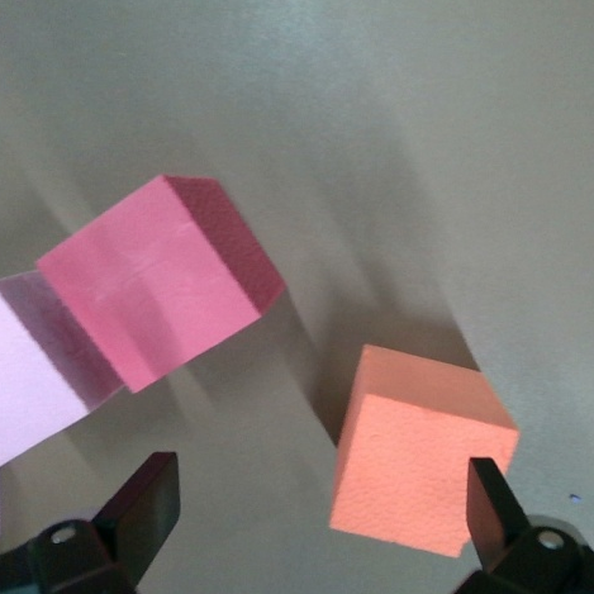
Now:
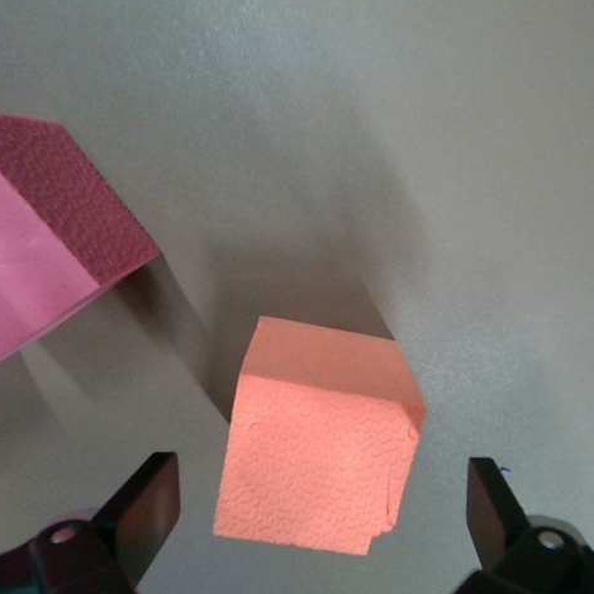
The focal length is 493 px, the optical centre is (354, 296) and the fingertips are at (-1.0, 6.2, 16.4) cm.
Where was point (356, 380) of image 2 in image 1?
[456, 405]
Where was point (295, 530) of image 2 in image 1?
[398, 529]
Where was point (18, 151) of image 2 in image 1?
[201, 207]
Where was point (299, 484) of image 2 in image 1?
[406, 490]
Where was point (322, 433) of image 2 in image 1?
[429, 447]
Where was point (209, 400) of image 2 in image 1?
[314, 413]
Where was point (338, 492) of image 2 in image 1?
[438, 499]
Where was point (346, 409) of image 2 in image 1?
[450, 429]
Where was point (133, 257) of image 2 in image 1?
[272, 291]
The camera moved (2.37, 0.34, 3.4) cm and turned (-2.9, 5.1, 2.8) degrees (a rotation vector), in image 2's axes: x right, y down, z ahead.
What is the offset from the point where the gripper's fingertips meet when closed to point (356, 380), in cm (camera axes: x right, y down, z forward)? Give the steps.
Match in image 1: (456, 405)
Lens distortion: small
With the camera's turn undone = (456, 405) rotated by (2.9, -5.1, -2.8) degrees = (415, 374)
Disparity in x = 415 - 356 = 59 px
Pixels from centre = 415 - 354 = 61 px
Depth = (focal length * move right - pixels from centre * move ahead) / disparity = (493 * 2.37 - 61 * 3.4) / 59 = (1168.41 - 207.4) / 59 = 961.01 / 59 = 16.3 cm
Right of the camera = (x - centre x) * depth / focal length = (356 - 354) * 16.3 / 493 = 0.1 cm
Down from the camera = (y - centre y) * depth / focal length = (380 - 296) * 16.3 / 493 = 2.8 cm
From the fingertips = (right, down, depth) - fingertips = (0.1, 2.8, 16.3) - (-1.0, 6.2, 16.4) = (1.1, -3.4, -0.1) cm
Between the fingers? no
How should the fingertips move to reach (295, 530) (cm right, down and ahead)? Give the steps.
Match in image 1: (398, 529)
Lens distortion: small
With the camera's turn undone = (398, 529) rotated by (2.9, -5.1, -2.8) degrees = (364, 497)
Disparity in x = 364 - 295 = 69 px
Pixels from centre = 364 - 354 = 10 px
Depth = (focal length * move right - pixels from centre * move ahead) / disparity = (493 * 2.37 - 10 * 3.4) / 69 = (1168.41 - 34) / 69 = 1134.41 / 69 = 16.4 cm
Right of the camera = (x - centre x) * depth / focal length = (295 - 354) * 16.4 / 493 = -2.0 cm
Down from the camera = (y - centre y) * depth / focal length = (530 - 296) * 16.4 / 493 = 7.8 cm
From the fingertips = (right, down, depth) - fingertips = (-2.0, 7.8, 16.4) - (-1.0, 6.2, 16.4) = (-1.0, 1.6, 0.0) cm
Between the fingers? maybe
